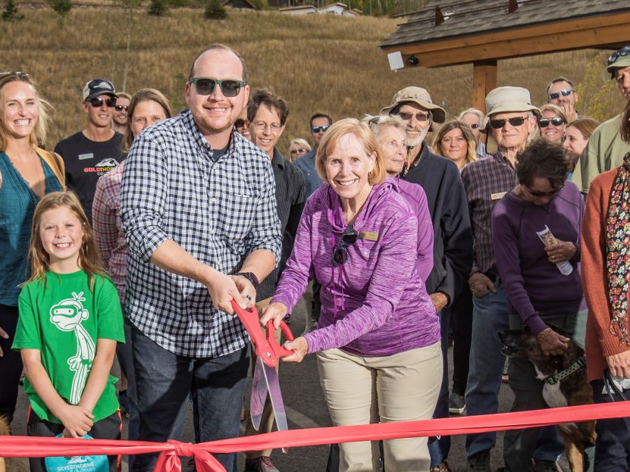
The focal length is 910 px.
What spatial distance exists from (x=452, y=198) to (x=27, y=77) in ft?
8.25

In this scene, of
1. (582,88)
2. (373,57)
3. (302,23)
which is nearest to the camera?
(582,88)

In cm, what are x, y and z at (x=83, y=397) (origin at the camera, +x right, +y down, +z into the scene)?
(-97, 68, 370)

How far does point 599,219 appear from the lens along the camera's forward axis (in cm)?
436

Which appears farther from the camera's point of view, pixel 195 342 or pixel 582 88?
pixel 582 88

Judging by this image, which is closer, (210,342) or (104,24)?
(210,342)

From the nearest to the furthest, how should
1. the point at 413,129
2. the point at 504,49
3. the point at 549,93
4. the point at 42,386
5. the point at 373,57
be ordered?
the point at 42,386 → the point at 413,129 → the point at 549,93 → the point at 504,49 → the point at 373,57

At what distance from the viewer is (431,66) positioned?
57.7 ft

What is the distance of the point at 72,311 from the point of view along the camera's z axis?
148 inches

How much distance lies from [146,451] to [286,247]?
9.42 ft

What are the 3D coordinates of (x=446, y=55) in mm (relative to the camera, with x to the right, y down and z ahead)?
(2308, -3212, 17095)

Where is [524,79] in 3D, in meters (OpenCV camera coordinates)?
(9.89, -7.47, 46.32)

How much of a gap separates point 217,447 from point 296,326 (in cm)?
727

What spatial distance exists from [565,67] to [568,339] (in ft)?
145

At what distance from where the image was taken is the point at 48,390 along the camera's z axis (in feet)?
11.9

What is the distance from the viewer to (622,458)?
4267 mm

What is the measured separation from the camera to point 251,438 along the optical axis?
332cm

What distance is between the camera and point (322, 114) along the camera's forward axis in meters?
12.0

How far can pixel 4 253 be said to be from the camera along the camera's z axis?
14.6 ft

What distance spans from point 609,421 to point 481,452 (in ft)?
4.94

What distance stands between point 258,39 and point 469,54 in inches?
1520

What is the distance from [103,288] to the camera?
12.6 ft

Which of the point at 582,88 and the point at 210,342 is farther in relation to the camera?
the point at 582,88
